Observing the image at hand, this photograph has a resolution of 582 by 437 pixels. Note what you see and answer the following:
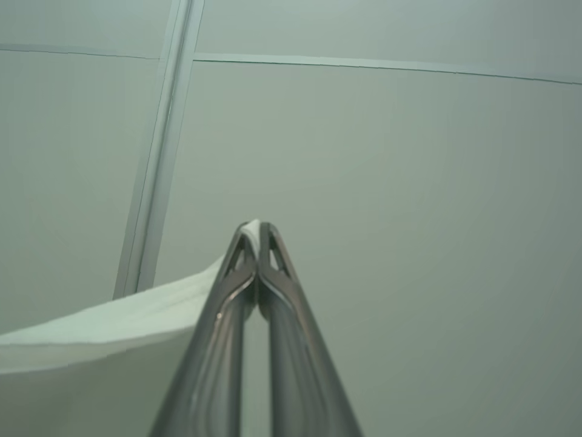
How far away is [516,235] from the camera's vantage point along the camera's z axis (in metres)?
0.57

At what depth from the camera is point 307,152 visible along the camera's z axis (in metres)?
0.58

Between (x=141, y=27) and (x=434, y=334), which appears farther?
(x=141, y=27)

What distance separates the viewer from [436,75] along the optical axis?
2.008 ft

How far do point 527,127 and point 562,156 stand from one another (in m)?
0.08

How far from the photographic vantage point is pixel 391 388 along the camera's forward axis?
51.8 centimetres

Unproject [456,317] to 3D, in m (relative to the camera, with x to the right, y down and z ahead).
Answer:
(0.288, 0.172, 0.544)

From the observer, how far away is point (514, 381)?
52.7 centimetres

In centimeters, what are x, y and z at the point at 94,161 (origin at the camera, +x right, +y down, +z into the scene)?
(-40.6, -11.9, 56.8)

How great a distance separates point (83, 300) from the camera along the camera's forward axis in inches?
20.35

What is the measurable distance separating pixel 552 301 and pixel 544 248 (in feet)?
0.31

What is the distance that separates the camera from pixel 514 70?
60.8cm

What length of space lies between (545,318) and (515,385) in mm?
127

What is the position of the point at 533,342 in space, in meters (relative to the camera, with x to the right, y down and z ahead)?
(0.419, 0.214, 0.538)

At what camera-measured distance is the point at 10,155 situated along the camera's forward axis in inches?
22.03

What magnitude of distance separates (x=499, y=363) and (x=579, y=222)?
29.6 cm

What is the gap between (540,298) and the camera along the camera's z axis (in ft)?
1.80

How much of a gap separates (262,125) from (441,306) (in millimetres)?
472

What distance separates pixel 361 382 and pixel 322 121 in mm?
482

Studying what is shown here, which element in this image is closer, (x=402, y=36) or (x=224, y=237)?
(x=224, y=237)
